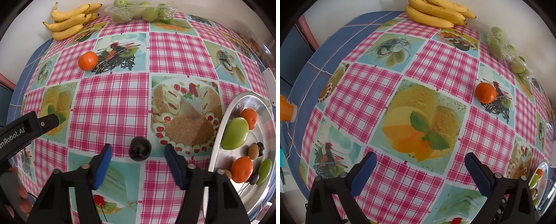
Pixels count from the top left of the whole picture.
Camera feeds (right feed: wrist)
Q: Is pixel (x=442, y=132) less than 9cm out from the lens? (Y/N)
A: N.
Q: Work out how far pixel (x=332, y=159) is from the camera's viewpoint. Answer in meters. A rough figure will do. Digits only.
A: 0.13
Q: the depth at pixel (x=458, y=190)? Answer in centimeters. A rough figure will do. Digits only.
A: 13
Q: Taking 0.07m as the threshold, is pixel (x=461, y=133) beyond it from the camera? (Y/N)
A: Y.
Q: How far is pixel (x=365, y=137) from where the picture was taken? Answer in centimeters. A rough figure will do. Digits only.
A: 14
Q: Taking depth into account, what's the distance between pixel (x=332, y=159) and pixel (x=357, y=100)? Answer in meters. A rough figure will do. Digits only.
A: 0.11
